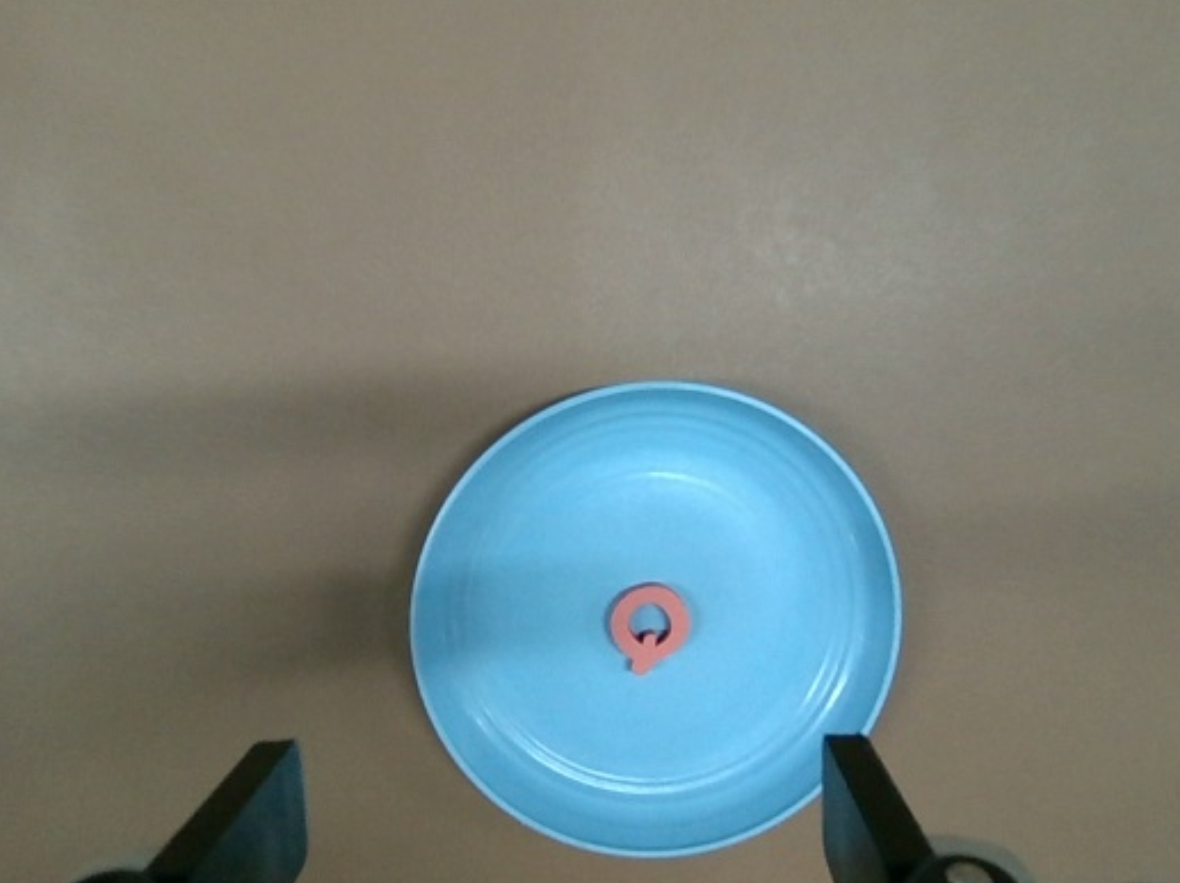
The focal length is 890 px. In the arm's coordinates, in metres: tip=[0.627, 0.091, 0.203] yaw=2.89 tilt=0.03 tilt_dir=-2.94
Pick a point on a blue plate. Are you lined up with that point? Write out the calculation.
Blue plate: pixel (692, 491)
Where the gripper would land: (581, 522)
Gap right in the picture ≈ 0.046 m
Gap up in the picture ≈ 0.012 m
Picture right, in the arm's axes = (cos(yaw), sin(yaw)) = (cos(2.89), sin(2.89)) = (-0.969, 0.249)
Picture up, in the arm's axes = (-sin(yaw), cos(yaw)) = (-0.249, -0.969)
Move = gap right × picture right + gap up × picture up = 0.046 × (-0.969, 0.249) + 0.012 × (-0.249, -0.969) = (-0.048, 0.000) m
Target = tip + move = (0.627, 0.091) + (-0.048, 0.000) = (0.579, 0.091) m
Distance to move = √((-0.048)² + 0.000²) = 0.048 m
Lined up (within 0.02 m)? 0.048 ≥ 0.02, so no
